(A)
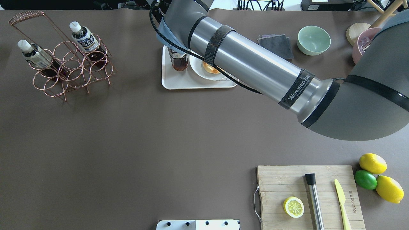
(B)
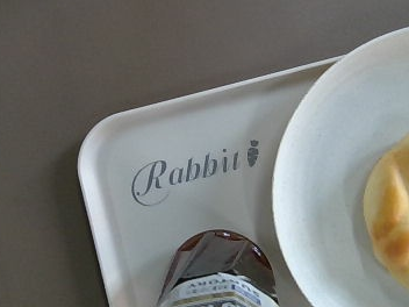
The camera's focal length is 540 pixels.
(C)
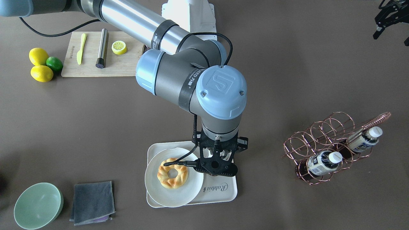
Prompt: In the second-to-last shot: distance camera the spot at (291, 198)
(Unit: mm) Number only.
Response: 328

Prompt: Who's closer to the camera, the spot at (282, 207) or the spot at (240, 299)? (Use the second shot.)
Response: spot at (240, 299)

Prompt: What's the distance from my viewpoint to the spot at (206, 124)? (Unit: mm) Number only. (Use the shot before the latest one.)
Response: 345

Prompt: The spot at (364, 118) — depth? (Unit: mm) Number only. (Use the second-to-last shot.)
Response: 336

